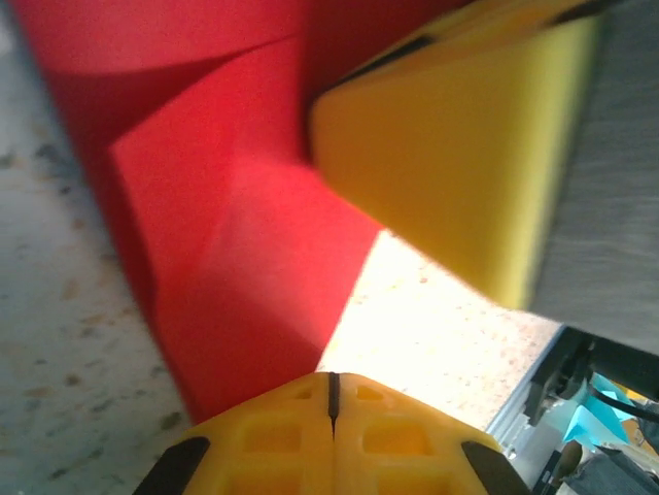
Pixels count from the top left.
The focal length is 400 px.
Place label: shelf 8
Tell me the distance from the viewpoint to the point at <395, 19>. Answer in metres. 0.073
the depth at the point at <611, 424>? Answer in metres. 0.652
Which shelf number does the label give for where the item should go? The item should go on shelf 8.
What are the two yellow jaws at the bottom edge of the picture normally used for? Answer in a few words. Gripping and picking up objects
0.1 m: is the creased red paper at <226, 248> farther than that from the camera? Reply YES or NO. NO
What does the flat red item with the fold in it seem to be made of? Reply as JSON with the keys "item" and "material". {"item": "flat red item with a fold", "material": "paper or thin felt-like sheet"}
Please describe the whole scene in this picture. A folded red sheet lies on a pale speckled surface, partly in shadow and partly in bright light. Yellow gripper jaws reach in from the bottom, and a blurry yellow and grey object fills the upper right. Some clutter, including something light blue, is visible in the lower right corner.
